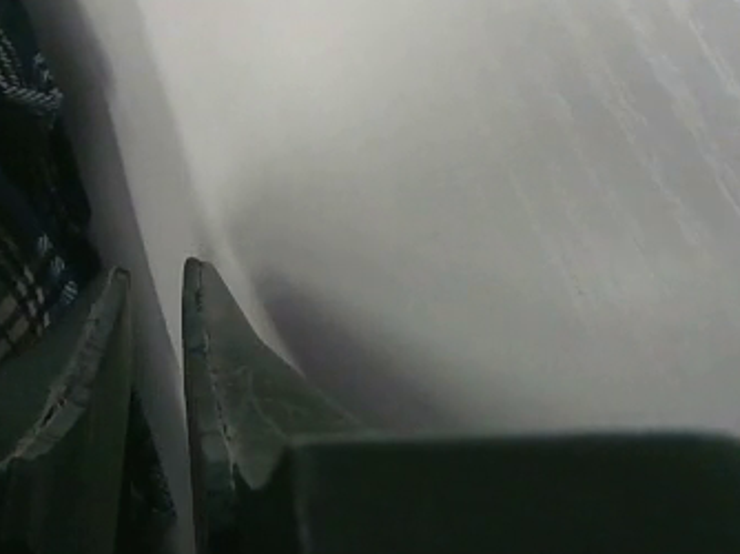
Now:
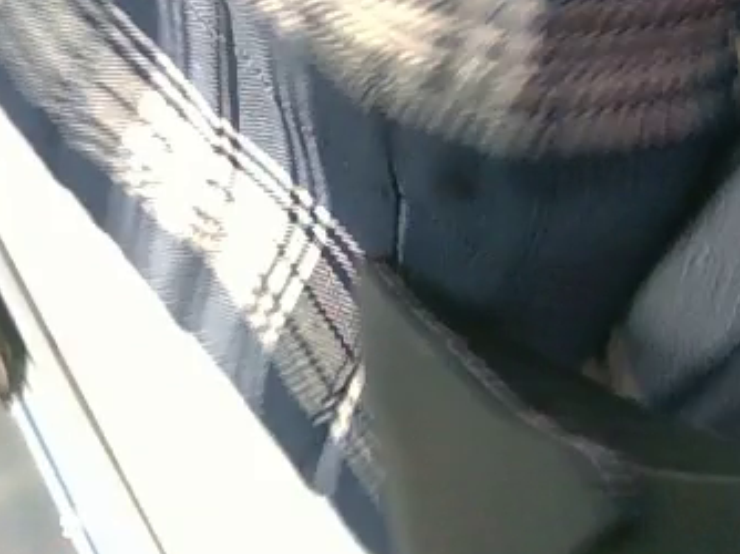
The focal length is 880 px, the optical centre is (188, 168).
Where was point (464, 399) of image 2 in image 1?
on the gripper
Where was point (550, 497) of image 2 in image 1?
on the gripper
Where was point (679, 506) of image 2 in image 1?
on the gripper
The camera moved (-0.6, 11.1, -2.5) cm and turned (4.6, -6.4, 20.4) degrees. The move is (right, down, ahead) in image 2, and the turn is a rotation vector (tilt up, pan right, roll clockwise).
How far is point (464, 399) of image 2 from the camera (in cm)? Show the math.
In image 1: it moves with the camera, so can't triangulate
Depth by eye ≈ 8.7 cm
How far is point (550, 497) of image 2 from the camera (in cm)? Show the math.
In image 1: it moves with the camera, so can't triangulate
Depth by eye ≈ 6.5 cm
